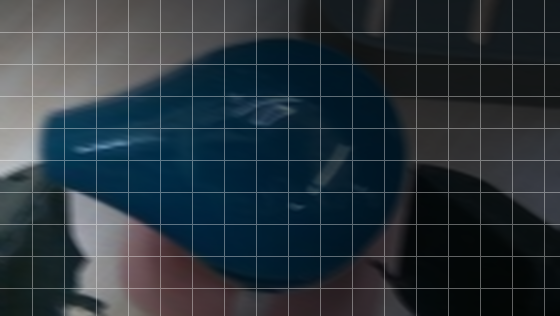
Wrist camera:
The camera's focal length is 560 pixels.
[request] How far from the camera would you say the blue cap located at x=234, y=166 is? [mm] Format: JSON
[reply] {"value_mm": 88}
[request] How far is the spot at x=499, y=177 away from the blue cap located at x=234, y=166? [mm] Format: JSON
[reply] {"value_mm": 168}
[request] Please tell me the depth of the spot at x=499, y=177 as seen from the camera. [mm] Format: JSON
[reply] {"value_mm": 230}
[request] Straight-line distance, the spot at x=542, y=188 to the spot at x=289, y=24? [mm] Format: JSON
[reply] {"value_mm": 116}
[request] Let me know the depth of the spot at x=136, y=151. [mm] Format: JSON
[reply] {"value_mm": 86}
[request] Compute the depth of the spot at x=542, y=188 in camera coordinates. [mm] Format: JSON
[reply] {"value_mm": 230}
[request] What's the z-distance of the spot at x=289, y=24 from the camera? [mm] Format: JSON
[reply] {"value_mm": 239}
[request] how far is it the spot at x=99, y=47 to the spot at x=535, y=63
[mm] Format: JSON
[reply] {"value_mm": 160}
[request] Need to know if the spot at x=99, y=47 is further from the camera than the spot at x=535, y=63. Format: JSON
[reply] {"value": true}
